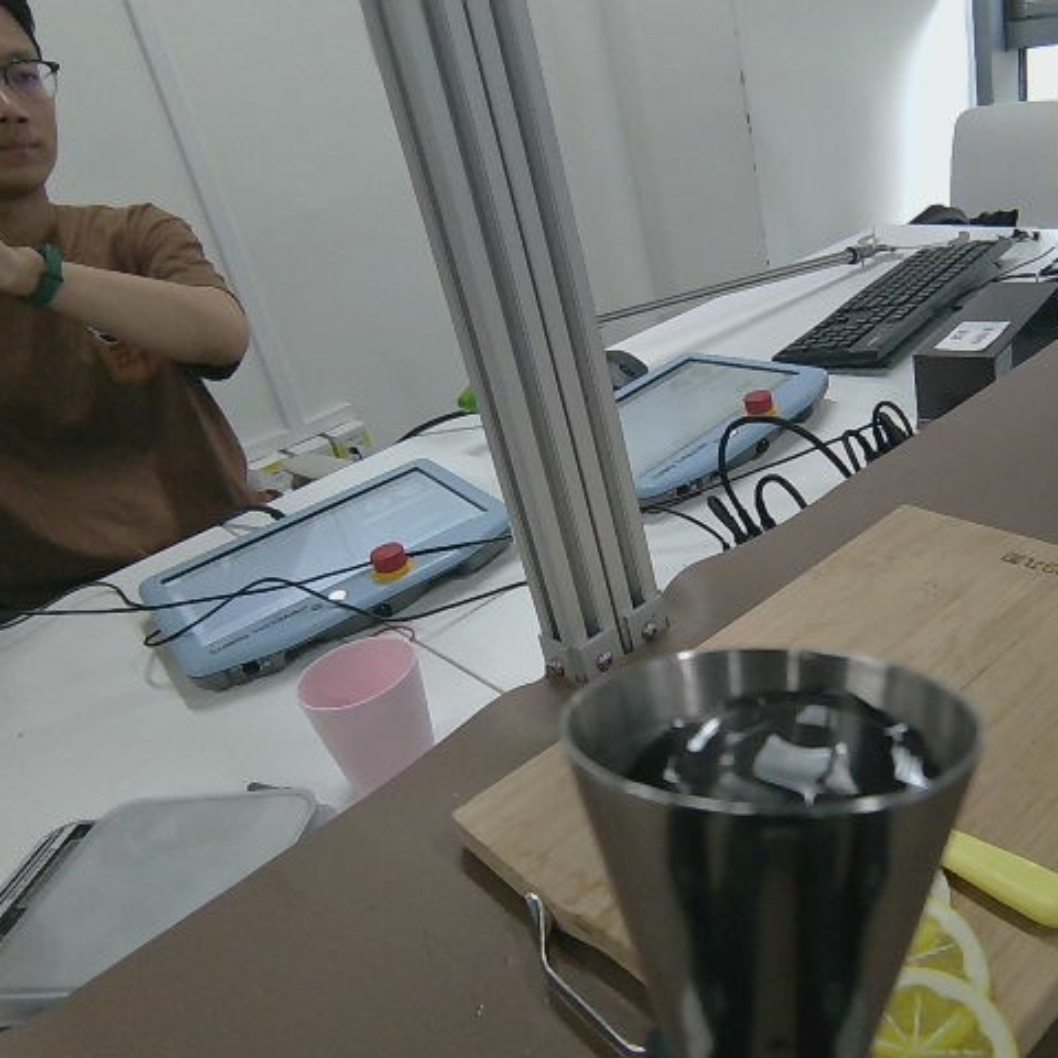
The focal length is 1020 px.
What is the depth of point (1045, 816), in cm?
38.7
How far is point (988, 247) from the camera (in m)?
1.409
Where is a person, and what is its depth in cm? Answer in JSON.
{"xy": [87, 375], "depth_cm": 124.2}
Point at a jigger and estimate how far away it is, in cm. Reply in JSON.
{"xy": [770, 847], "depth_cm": 9.8}
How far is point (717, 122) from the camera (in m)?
2.318
